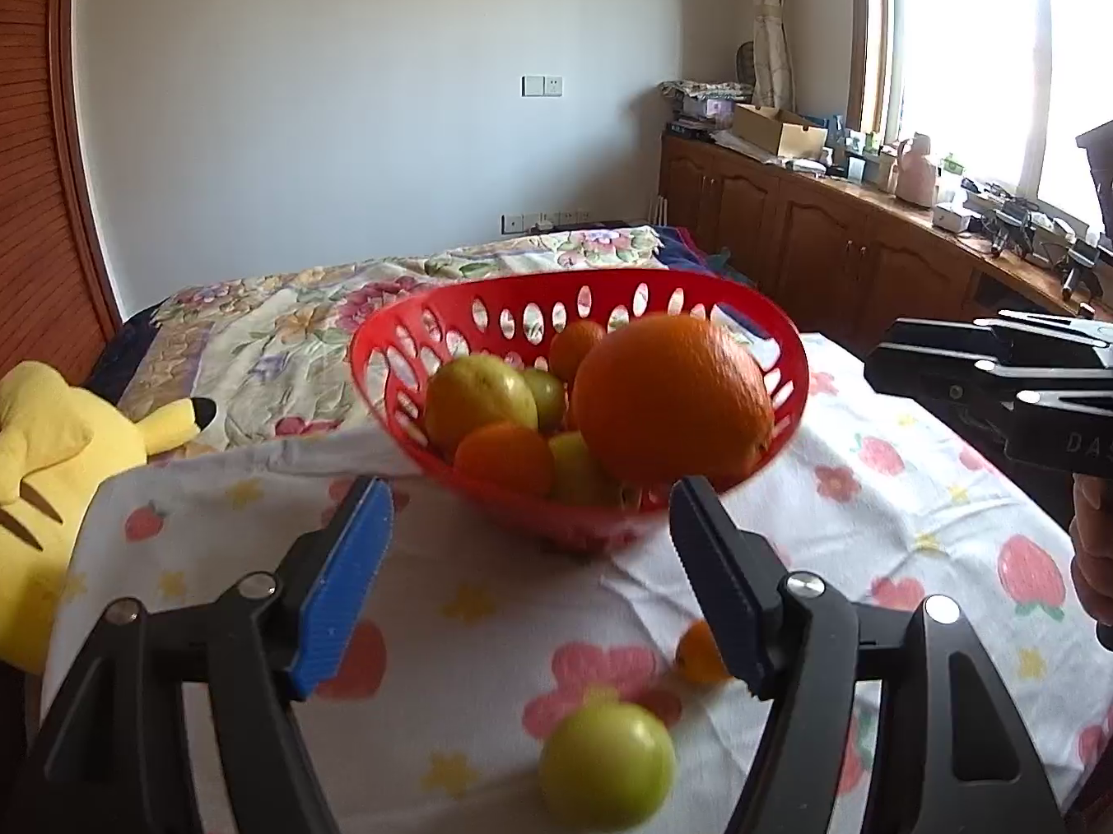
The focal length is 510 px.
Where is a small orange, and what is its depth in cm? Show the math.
Position in the image: (502, 455)
Endpoints: (461, 441), (554, 470)
Size in pixels = sqrt((554 - 461)^2 + (470 - 441)^2) = 97 px
Actual size ≈ 4.4 cm
Depth = focal length * actual size / size in pixels = 510 * 4.4 / 97 = 23.1 cm
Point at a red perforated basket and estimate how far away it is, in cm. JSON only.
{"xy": [511, 317], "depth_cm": 36.5}
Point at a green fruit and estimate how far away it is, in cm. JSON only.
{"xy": [607, 763], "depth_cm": 12.5}
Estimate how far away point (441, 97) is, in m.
1.772
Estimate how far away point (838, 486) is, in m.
0.290
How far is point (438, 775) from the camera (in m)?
0.152
